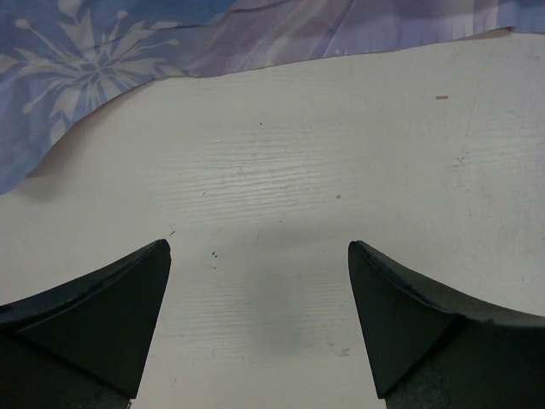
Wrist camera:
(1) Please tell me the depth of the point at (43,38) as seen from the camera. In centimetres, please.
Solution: 26.8 cm.
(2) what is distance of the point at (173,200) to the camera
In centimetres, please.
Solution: 27.4 cm.
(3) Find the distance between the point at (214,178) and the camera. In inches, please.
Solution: 10.8 in.
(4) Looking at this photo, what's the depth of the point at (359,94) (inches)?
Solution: 11.0 in.
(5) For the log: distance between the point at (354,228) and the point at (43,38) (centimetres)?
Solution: 29.9 cm.
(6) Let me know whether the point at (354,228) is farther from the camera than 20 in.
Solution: No.
